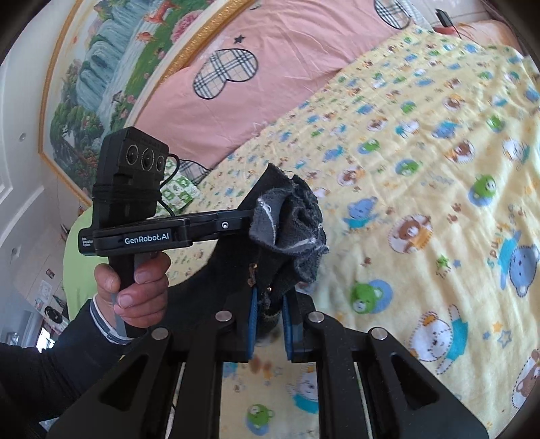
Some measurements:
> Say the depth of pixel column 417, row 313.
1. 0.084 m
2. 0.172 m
1.
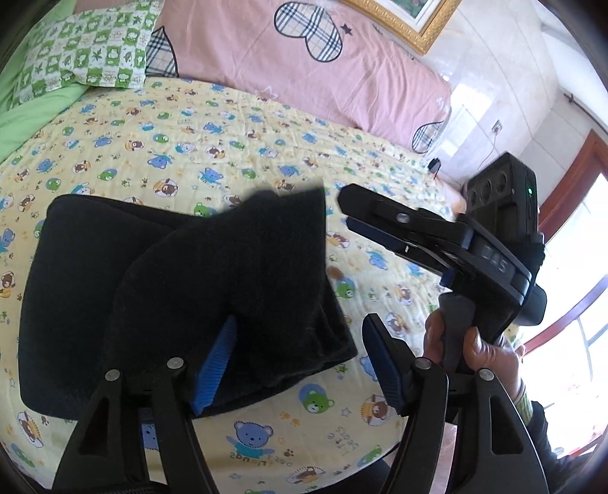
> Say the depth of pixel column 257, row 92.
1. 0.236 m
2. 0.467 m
2.
